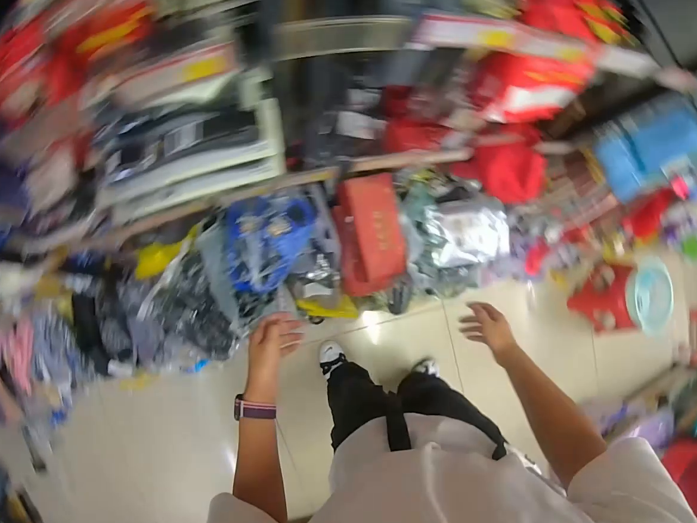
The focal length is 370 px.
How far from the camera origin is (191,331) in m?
0.980

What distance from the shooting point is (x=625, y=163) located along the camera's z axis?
57.2 centimetres

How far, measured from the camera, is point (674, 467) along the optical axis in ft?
2.408

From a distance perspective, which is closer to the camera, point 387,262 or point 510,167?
point 510,167

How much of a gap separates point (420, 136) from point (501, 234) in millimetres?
494

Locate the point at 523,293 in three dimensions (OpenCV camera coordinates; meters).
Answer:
(0.821, 0.145, 1.589)

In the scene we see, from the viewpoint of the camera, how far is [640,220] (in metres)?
1.037

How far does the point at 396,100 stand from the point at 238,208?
50.3 cm

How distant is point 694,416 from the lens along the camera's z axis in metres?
1.066

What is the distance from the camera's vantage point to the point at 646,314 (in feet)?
3.979

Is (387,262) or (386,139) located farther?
(387,262)

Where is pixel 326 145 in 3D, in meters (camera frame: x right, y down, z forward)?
(-0.060, -0.271, 0.835)

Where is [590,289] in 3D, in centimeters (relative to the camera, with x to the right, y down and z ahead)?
(120.9, 12.0, 155.2)

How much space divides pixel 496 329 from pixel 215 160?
0.533 m

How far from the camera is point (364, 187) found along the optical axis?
0.912 m

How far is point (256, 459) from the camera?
0.442 metres

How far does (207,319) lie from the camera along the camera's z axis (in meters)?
0.994

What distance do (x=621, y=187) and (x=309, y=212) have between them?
29.73 inches

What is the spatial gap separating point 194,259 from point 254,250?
0.231 m

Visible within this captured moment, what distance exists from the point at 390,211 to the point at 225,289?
49.3cm
